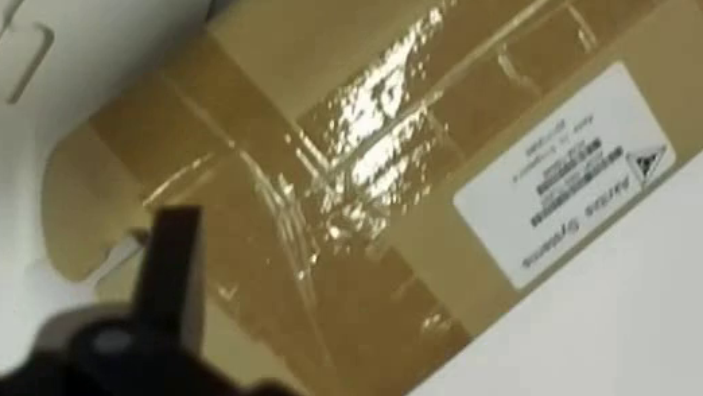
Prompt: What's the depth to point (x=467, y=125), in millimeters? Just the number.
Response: 341

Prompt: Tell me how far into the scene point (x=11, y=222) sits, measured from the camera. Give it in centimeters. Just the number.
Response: 35.5

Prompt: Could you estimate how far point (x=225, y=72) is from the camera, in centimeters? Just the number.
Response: 32.4

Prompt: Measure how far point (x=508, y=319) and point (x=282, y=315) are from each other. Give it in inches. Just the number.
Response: 4.7

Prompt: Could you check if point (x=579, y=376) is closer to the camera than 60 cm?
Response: Yes.

